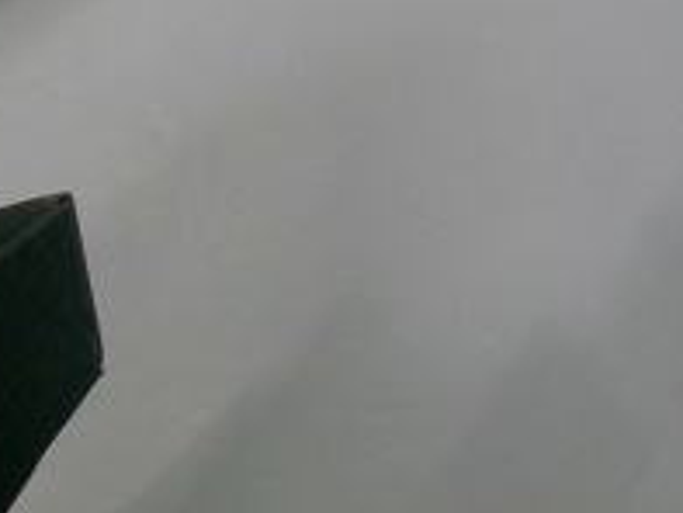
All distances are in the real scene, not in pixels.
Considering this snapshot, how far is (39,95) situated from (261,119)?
0.050 meters

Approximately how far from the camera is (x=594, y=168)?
0.140m

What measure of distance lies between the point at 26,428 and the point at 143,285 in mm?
62

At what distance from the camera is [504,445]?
0.399ft

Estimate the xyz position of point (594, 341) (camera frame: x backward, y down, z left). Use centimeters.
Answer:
(-12.7, 1.5, -4.4)

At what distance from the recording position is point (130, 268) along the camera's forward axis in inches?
5.73

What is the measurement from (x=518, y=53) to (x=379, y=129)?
1.33 inches

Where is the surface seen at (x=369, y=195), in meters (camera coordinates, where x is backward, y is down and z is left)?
(-0.145, -0.012, -0.006)

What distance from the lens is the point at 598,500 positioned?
0.381ft

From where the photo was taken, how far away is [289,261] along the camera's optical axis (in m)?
0.141

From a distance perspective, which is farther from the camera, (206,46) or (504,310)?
(206,46)

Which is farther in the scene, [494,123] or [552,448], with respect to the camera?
[494,123]

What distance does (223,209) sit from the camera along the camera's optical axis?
148 mm

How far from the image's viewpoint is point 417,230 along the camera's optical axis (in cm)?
14.0

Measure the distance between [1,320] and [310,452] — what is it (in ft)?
0.200

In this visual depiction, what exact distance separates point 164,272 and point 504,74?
78mm

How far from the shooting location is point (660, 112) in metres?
0.143

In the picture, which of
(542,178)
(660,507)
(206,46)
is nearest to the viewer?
(660,507)

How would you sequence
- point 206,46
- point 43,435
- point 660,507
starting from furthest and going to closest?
point 206,46, point 660,507, point 43,435

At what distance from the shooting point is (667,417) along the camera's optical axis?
0.392 feet

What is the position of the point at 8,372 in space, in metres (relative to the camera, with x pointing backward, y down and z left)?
(-0.080, 0.012, 0.034)

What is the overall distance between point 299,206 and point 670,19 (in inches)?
3.44
